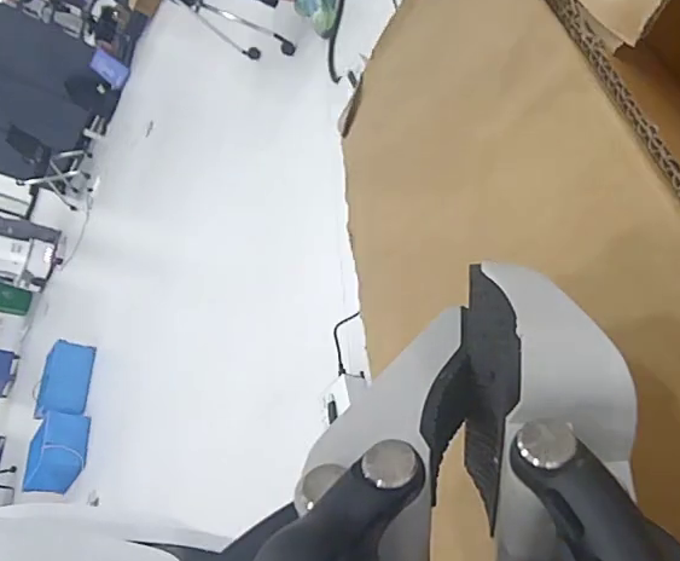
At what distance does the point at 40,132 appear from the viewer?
5144 mm

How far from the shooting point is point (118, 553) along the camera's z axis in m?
0.424

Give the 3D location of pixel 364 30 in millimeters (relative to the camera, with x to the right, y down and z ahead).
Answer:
(76, -851, 2017)

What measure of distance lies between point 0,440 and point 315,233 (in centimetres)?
418.5

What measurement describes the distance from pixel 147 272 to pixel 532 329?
3.326m

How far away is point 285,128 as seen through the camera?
2386mm

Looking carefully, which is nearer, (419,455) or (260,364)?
(419,455)

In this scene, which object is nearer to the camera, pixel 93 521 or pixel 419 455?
pixel 419 455

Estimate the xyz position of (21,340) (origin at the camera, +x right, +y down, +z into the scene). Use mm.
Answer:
(-2581, 491, 5336)

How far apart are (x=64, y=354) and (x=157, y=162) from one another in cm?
120.3

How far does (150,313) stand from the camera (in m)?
3.071

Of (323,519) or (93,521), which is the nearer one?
(323,519)

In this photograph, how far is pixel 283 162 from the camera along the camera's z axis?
2335mm

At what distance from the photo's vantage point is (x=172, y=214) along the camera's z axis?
10.535ft

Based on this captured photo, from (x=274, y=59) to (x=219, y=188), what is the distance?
2.009 ft

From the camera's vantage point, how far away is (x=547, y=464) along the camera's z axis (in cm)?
7.5

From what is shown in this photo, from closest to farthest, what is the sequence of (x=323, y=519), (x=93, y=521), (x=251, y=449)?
(x=323, y=519)
(x=93, y=521)
(x=251, y=449)

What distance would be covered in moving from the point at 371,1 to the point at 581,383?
217.6cm

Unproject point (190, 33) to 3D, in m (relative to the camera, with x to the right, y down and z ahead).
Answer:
(-0.914, -1.530, 3.889)

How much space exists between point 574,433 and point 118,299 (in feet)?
12.044

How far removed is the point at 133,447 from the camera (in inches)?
110.12

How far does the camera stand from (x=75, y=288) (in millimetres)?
4357

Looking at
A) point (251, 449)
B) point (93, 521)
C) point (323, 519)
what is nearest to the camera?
point (323, 519)
